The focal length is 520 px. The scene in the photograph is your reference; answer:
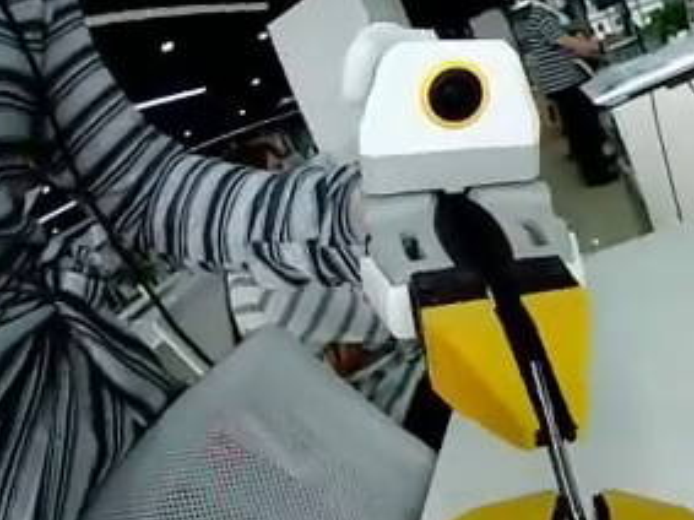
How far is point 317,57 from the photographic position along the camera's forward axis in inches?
166.14

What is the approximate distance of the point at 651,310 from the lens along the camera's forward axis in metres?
0.373

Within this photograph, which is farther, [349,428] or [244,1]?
[244,1]

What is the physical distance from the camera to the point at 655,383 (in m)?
0.294

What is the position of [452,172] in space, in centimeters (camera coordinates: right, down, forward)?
(4.3, -3.6, 20.9)

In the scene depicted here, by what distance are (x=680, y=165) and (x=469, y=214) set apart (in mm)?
1920

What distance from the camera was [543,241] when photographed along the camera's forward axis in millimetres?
175

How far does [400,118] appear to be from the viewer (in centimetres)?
20.2

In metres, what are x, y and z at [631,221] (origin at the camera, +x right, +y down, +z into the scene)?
(1.525, -0.215, 2.489)

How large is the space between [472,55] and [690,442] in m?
0.240

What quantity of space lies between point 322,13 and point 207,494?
438.4 centimetres

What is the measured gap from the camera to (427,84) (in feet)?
0.636

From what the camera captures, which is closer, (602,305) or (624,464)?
(624,464)

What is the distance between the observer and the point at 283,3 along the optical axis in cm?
443.6

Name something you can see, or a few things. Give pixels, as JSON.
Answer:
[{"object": "thin cotter pin", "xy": [555, 445]}]

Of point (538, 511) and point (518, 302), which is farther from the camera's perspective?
point (518, 302)

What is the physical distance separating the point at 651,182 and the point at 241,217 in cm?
188.2

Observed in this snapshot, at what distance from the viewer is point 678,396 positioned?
0.271 m
